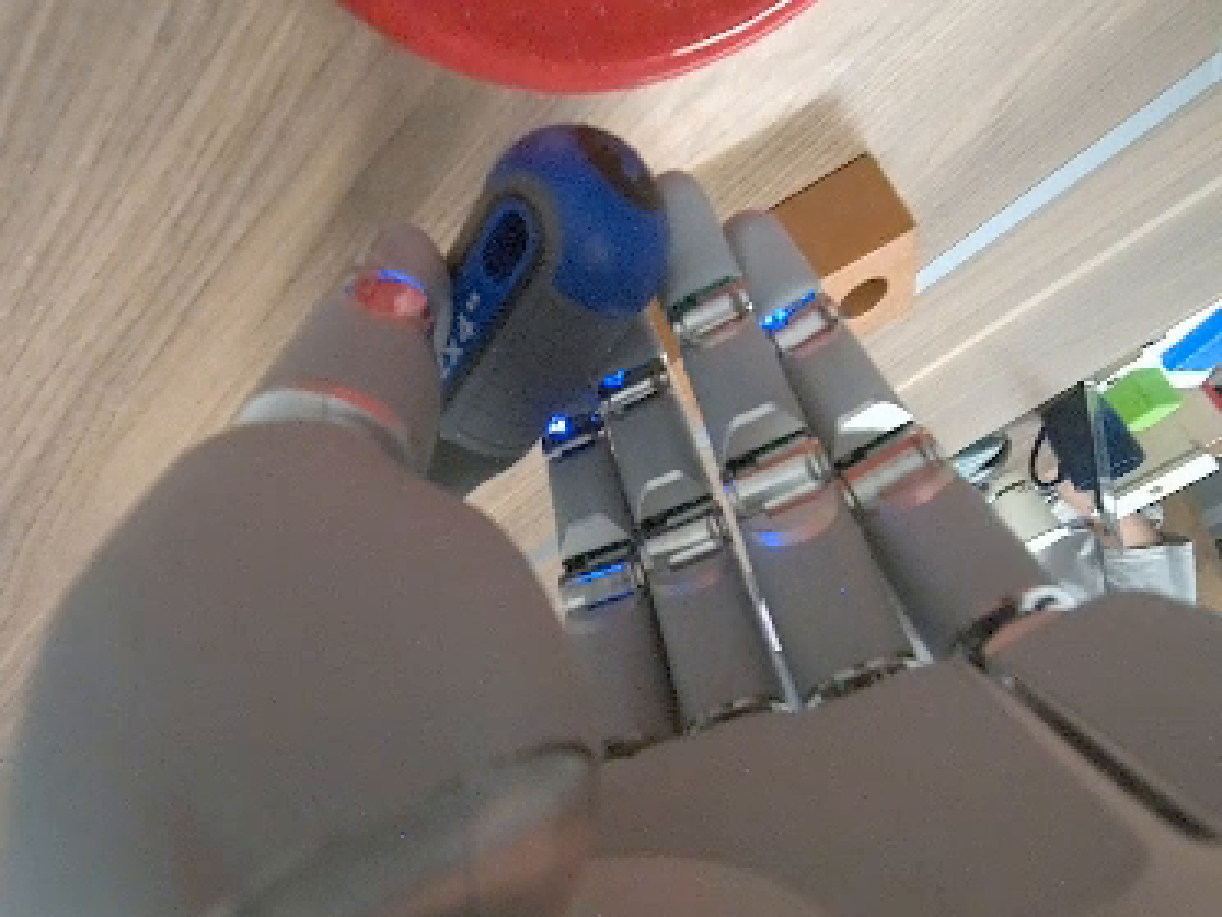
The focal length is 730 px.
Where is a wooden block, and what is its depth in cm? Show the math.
Location: (845, 215)
Edge pixels: (821, 180), (905, 314)
Size in pixels = √((905 - 821)² + (314 - 180)²) = 158 px
Physical size ≈ 6.4 cm
Distance from the camera = focal length · physical size / size in pixels = 730 · 6.4 / 158 = 29.6 cm
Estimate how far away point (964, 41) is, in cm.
25.0
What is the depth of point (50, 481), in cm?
29.1
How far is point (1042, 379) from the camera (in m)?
0.517
